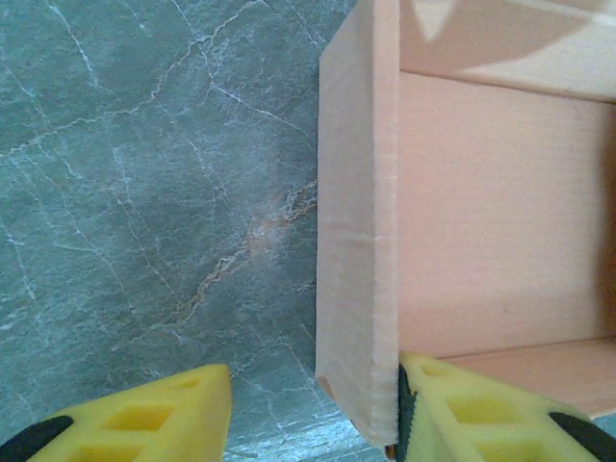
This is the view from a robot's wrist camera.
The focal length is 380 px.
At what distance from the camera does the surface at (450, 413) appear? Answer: about 6.5 centimeters
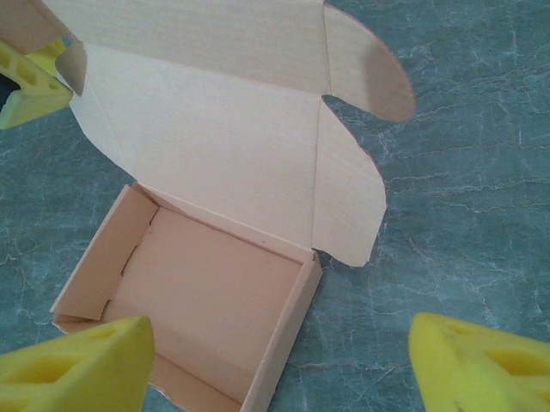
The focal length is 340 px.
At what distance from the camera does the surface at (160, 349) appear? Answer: about 24.1 centimeters
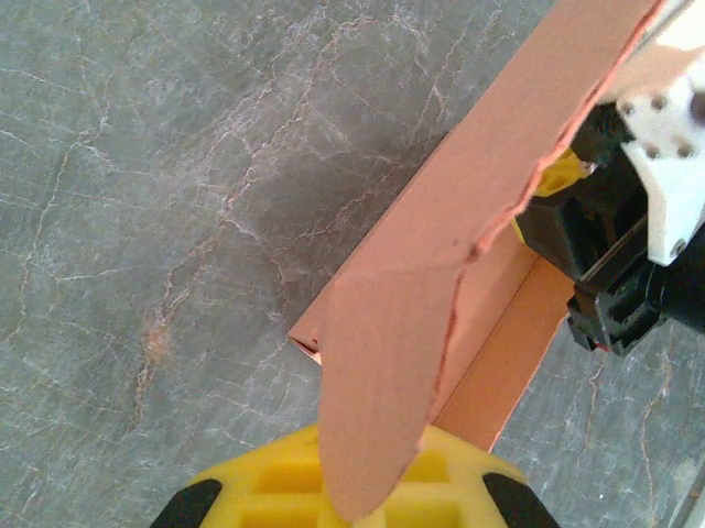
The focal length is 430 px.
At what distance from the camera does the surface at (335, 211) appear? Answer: about 22.0 centimeters
